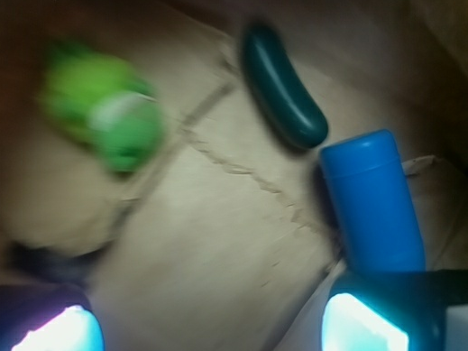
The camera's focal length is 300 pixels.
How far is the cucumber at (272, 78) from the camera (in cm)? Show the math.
Physical size ≈ 7.2 cm
Opposite edges: (245, 30), (312, 148)
Size in the image = √((312 − 245)² + (148 − 30)²) = 136 px
Distance = focal length × physical size ÷ size in the image = 300 × 7.2 ÷ 136 = 15.9 cm
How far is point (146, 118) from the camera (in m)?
0.140
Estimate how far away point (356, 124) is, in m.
0.164
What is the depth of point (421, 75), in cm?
14.6
